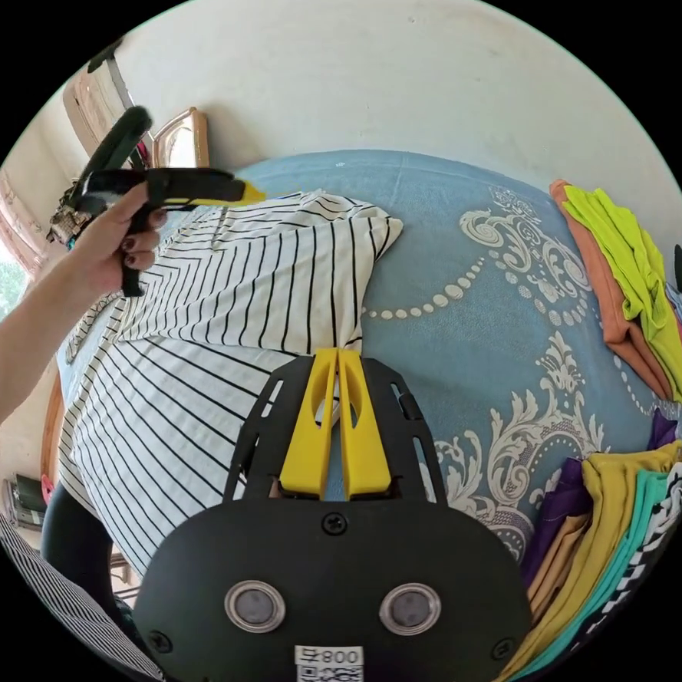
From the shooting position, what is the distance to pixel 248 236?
15.37 inches

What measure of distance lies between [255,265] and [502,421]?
40.3 cm

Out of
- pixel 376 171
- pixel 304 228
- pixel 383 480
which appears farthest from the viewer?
pixel 376 171

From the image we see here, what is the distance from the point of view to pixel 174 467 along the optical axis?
192 millimetres

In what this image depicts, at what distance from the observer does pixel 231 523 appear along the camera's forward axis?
0.04 m

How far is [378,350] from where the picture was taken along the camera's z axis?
236mm

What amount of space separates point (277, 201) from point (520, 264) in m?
0.51

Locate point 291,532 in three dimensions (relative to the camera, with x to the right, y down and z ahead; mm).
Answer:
(-12, 46, 38)

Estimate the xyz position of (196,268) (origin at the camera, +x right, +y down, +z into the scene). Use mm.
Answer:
(-294, -155, 372)

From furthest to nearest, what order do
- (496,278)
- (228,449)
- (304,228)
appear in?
(304,228) → (496,278) → (228,449)

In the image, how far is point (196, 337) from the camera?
10.96 inches

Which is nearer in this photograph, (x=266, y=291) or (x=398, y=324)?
(x=398, y=324)

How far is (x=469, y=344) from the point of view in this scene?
0.22m

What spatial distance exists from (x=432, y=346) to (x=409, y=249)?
0.16m

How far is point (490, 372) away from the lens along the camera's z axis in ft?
0.65

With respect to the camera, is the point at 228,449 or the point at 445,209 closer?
the point at 228,449

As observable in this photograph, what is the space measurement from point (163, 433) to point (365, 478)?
1.012 ft

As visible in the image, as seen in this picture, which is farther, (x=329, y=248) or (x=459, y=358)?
(x=329, y=248)

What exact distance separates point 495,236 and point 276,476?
0.44 m

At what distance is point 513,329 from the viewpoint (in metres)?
0.22

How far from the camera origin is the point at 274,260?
1.078 feet

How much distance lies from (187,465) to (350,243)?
0.37m

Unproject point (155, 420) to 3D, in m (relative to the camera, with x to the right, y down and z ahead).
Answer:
(-0.270, 0.110, 0.228)
